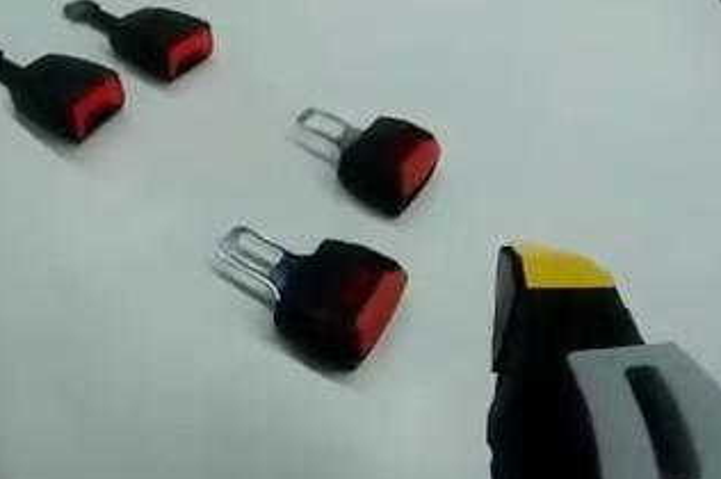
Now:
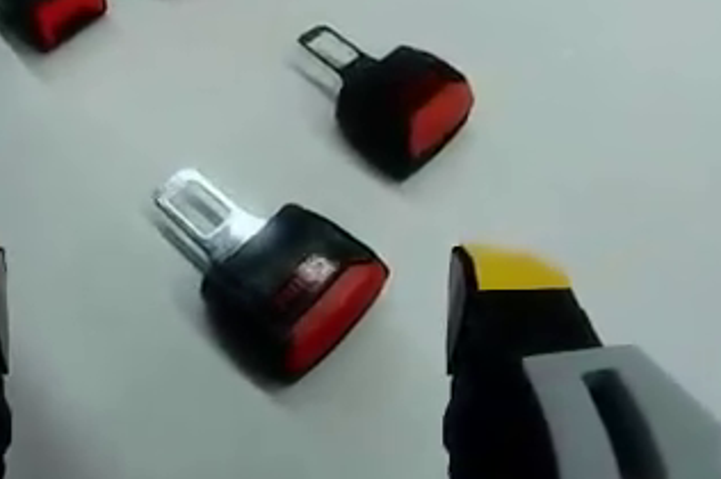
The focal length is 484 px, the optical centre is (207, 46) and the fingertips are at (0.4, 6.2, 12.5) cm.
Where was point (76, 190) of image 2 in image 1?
[139, 253]
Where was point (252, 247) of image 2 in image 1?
[309, 272]
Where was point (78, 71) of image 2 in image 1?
[109, 157]
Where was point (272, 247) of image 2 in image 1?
[325, 269]
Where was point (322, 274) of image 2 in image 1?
[367, 283]
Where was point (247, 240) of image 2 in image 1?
[302, 269]
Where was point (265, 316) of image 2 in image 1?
[334, 317]
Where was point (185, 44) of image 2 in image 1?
[200, 129]
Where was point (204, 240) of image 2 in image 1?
[264, 277]
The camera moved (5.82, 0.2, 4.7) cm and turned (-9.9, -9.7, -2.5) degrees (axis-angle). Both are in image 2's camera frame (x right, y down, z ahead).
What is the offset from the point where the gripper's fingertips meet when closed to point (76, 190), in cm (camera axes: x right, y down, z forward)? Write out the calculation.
Match in image 1: (139, 253)
Lens distortion: significant, but it mostly cancels in the depth
Without the rotation = (139, 253) rotated by (9.9, 9.7, 2.5) degrees = (216, 157)
Disparity in x = 216 - 76 = 140 px
Pixels from centre = 216 - 207 = 9 px
Depth = (focal length * move right - pixels from centre * move ahead) / disparity = (484 * 5.82 - 9 * 4.7) / 140 = (2816.88 - 42.3) / 140 = 2774.58 / 140 = 19.8 cm
Right of the camera: about -5.7 cm
Down from the camera: about 6.3 cm
From the fingertips = (right, down, depth) - fingertips = (-5.7, 6.3, 19.8) - (0.4, 6.2, 12.5) = (-6.1, 0.1, 7.3) cm
Between the fingers? no
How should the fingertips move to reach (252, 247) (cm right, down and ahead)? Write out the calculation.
Match in image 1: (309, 272)
Lens distortion: significant, but it mostly cancels in the depth
Without the rotation = (309, 272) rotated by (9.9, 9.7, 2.5) degrees = (381, 191)
Disparity in x = 381 - 252 = 129 px
Pixels from centre = 381 - 207 = 174 px
Depth = (focal length * move right - pixels from centre * move ahead) / disparity = (484 * 5.82 - 174 * 4.7) / 129 = (2816.88 - 817.8) / 129 = 1999.08 / 129 = 15.5 cm
Right of the camera: about 1.5 cm
Down from the camera: about 6.9 cm
From the fingertips = (right, down, depth) - fingertips = (1.5, 6.9, 15.5) - (0.4, 6.2, 12.5) = (1.1, 0.7, 3.0) cm
Between the fingers? no
